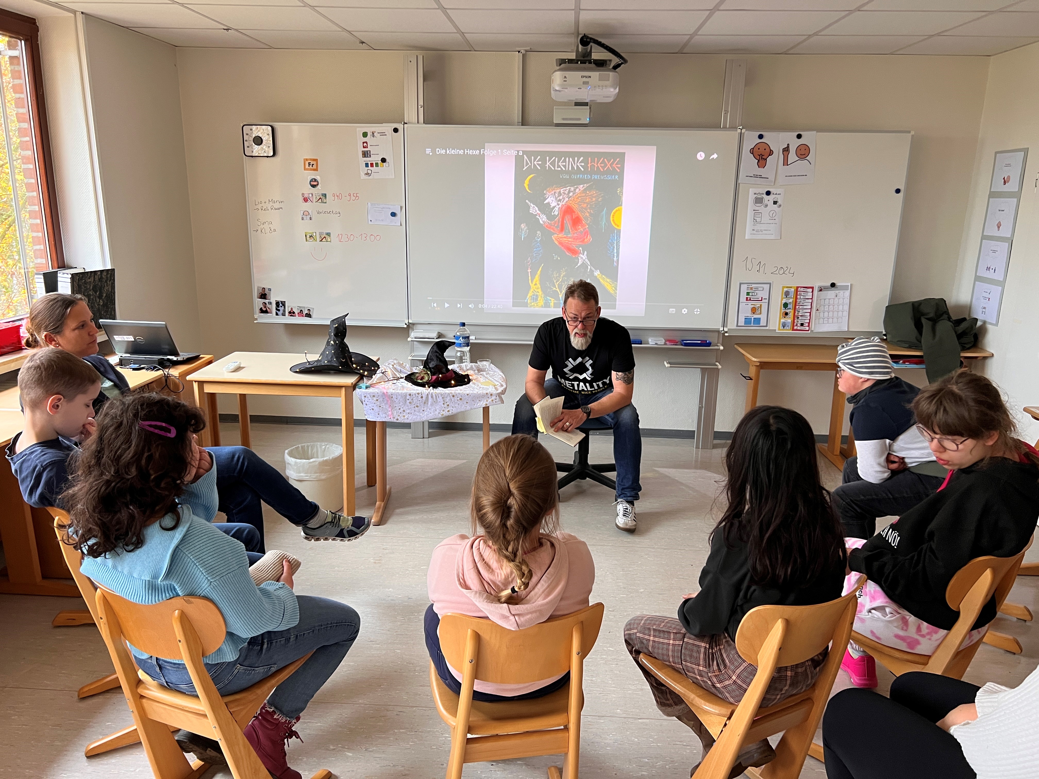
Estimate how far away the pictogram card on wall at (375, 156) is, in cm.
407.4
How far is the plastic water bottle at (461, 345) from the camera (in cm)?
389.1
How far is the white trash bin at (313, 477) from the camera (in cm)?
321.9
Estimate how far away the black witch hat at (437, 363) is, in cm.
320.3
